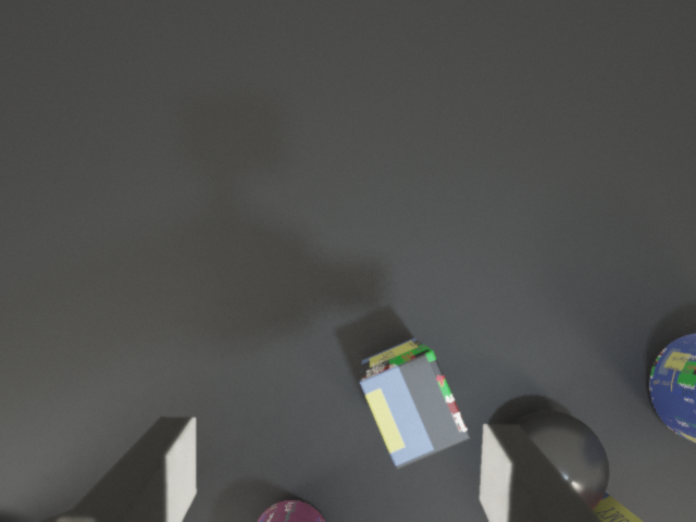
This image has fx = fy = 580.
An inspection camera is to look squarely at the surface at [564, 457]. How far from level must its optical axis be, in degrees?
67°
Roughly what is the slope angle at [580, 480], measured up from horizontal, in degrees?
10°
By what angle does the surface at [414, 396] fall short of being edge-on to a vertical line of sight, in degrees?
90°
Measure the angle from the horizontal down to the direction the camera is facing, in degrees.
85°
